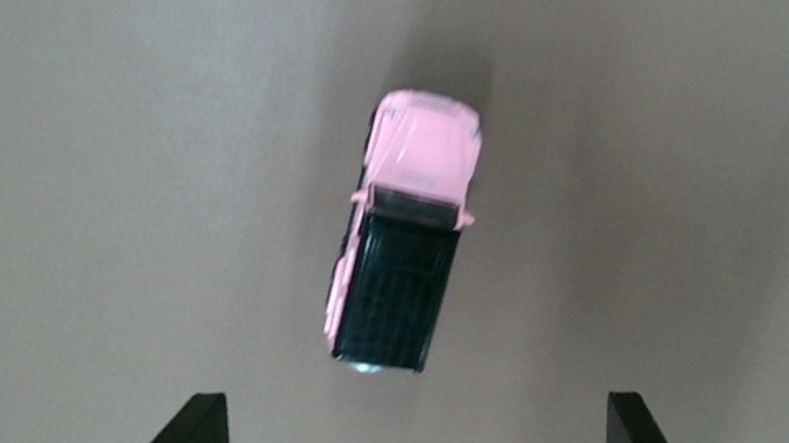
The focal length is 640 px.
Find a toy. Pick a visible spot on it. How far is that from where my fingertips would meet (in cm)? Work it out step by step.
Where the fingertips would meet: pixel (419, 406), depth ≈ 16.4 cm
Toy: pixel (408, 223), depth ≈ 27.8 cm
Forward = object depth - fingertip depth = 27.8 - 16.4 = 11.4 cm
Right of the fingertips ≈ -1.2 cm
Down from the fingertips ≈ -3.6 cm
Straight-line distance = √(forward² + right² + down²) = √(11.4² + (-1.2)² + (-3.6)²) = 12.0 cm
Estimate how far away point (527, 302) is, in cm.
34.8
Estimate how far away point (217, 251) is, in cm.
31.6
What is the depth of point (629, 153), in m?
0.340
